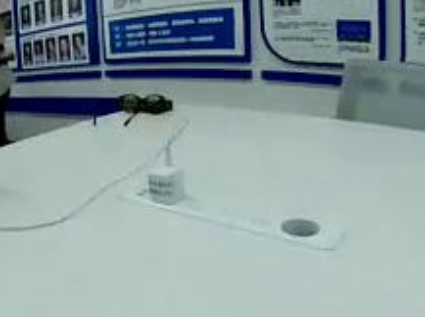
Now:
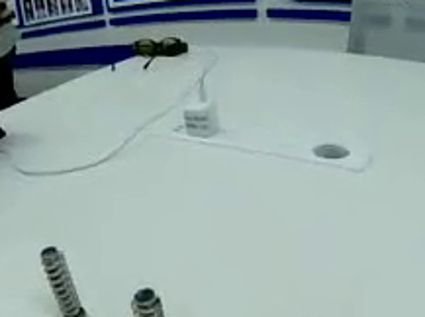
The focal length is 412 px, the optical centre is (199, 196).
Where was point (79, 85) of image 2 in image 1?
[57, 136]
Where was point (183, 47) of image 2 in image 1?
[167, 106]
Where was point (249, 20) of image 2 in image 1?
[243, 81]
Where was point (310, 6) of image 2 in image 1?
[304, 69]
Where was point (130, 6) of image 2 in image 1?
[126, 59]
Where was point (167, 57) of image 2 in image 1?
[149, 115]
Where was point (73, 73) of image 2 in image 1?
[59, 122]
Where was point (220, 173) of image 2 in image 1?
[176, 245]
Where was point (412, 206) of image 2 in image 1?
[383, 293]
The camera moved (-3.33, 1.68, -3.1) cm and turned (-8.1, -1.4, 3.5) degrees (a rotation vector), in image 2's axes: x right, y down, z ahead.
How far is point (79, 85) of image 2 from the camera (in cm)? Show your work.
Same point in image 1: (57, 136)
Lens distortion: too large to triangulate
Depth ≈ 90.2 cm
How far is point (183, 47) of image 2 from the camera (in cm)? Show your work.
Same point in image 1: (167, 106)
Lens distortion: too large to triangulate
Depth ≈ 107.8 cm
